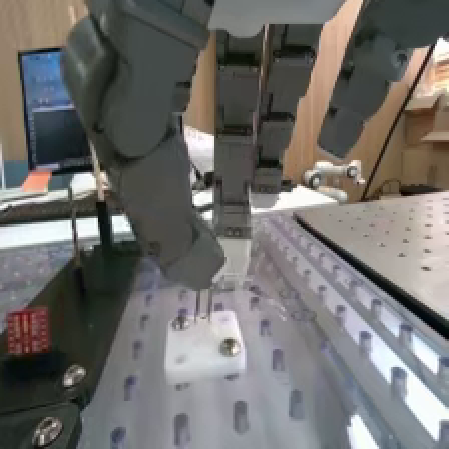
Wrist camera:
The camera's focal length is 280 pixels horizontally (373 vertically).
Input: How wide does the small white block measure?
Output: The small white block: about 3.8 cm.
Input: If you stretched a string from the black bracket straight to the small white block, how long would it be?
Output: Roughly 9.2 cm in a straight line.
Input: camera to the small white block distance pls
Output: Estimated at 13.5 cm.
